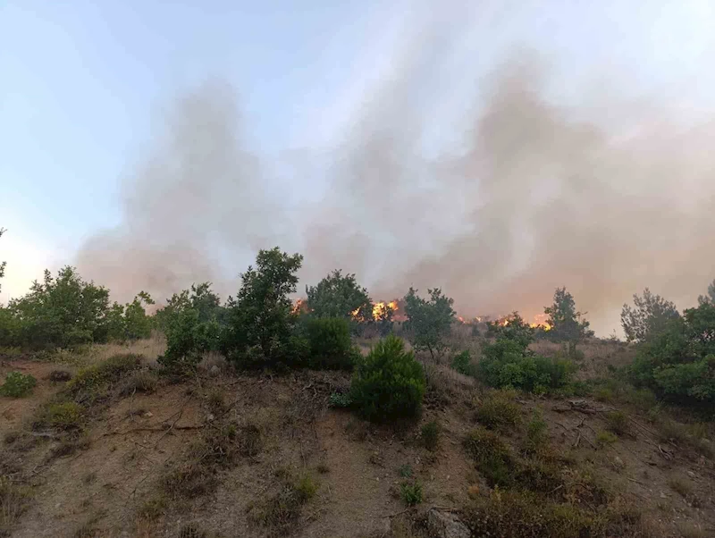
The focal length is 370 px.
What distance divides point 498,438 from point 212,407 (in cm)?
850

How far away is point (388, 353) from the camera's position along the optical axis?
11367 millimetres

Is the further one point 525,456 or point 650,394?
point 650,394

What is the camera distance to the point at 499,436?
1120 cm

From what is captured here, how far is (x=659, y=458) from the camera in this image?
1138 centimetres

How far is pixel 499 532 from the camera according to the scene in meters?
7.43

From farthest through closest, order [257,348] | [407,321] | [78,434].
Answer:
[407,321] > [257,348] > [78,434]

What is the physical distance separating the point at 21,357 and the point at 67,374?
10.7ft

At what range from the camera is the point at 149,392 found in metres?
11.5

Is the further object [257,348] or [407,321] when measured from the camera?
[407,321]

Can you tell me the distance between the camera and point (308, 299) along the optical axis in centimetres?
2980

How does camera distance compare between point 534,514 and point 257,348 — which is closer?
point 534,514

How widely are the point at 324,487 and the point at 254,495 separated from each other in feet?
5.30

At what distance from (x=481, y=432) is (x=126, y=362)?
11916 mm

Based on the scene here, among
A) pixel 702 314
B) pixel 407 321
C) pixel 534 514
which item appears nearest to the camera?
pixel 534 514

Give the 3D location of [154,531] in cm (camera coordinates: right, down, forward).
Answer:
(-403, 520, 729)

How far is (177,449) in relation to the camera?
9.42 metres

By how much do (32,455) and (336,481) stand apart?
7.59m

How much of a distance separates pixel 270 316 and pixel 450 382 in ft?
24.5

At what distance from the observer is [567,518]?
778 cm

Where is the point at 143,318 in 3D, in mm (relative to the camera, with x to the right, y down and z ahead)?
(-10898, 2525, 18719)

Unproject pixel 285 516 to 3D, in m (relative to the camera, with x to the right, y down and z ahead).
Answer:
(-1.51, 5.22, 7.74)

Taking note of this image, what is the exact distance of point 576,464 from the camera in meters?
10.2
